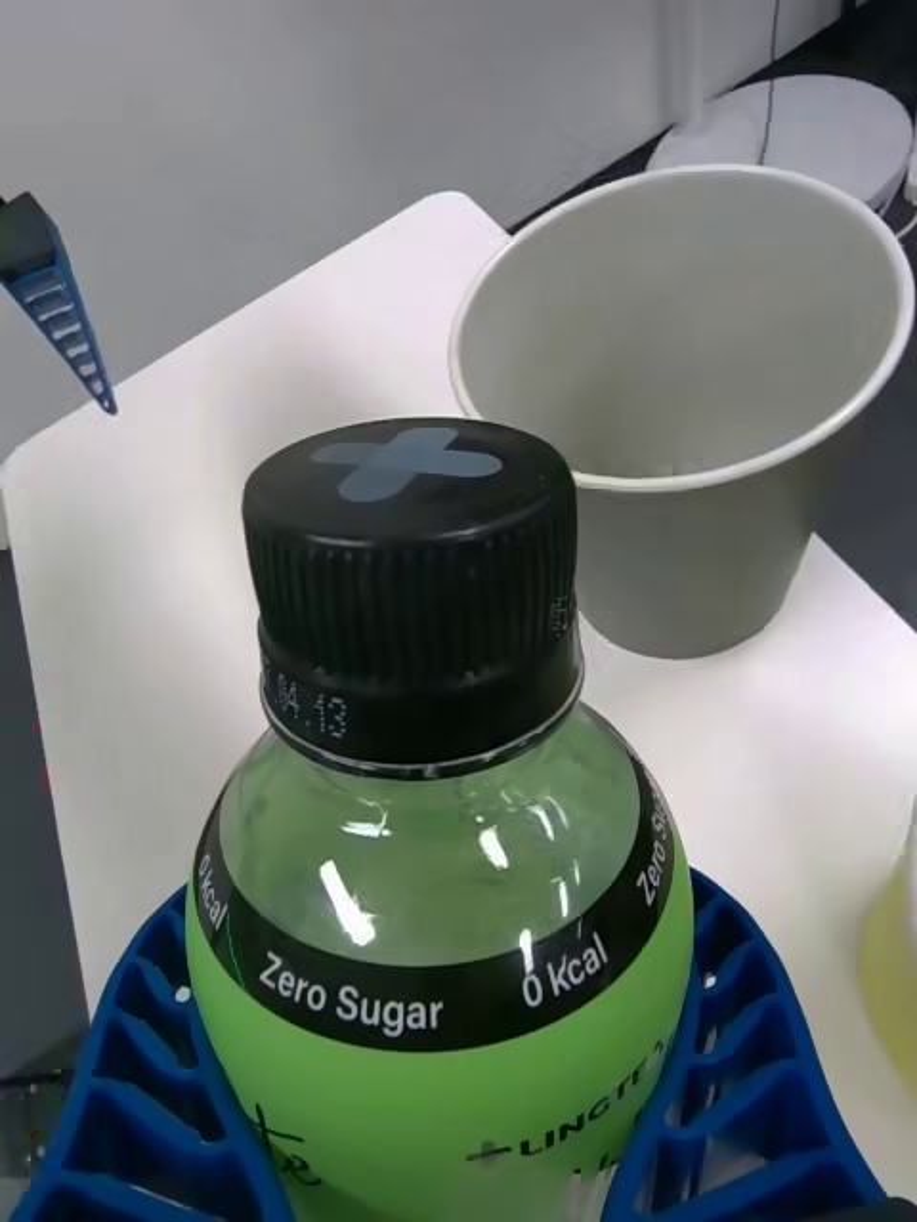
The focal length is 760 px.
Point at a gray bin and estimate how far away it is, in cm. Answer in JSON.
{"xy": [690, 384], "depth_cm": 50.0}
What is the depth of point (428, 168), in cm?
170.3
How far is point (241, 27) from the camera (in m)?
1.336
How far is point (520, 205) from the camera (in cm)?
188.7
